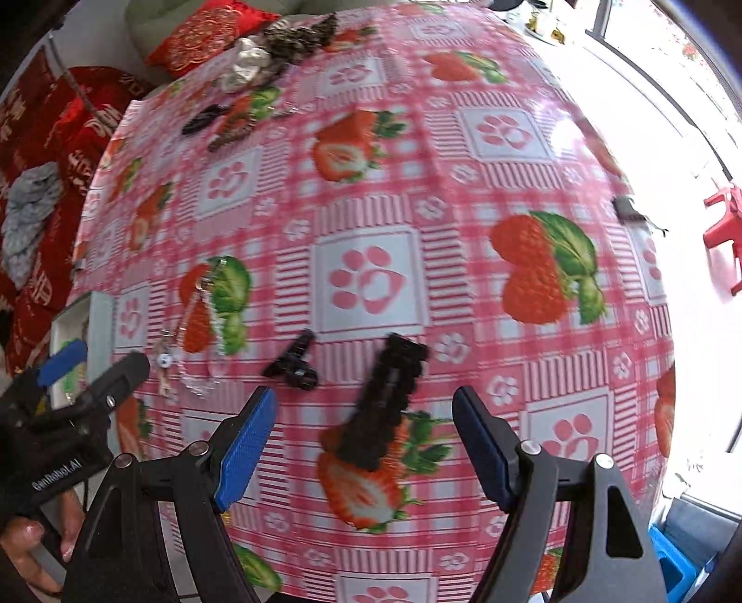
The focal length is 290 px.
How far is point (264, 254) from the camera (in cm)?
20.2
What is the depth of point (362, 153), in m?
0.202
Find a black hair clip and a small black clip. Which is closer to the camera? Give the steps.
Black hair clip: pixel (212, 112), depth ≈ 25.8 cm
Small black clip: pixel (297, 373), depth ≈ 16.7 cm
Comparison: 16.7 < 25.8
Closer to the camera: small black clip
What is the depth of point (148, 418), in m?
0.204
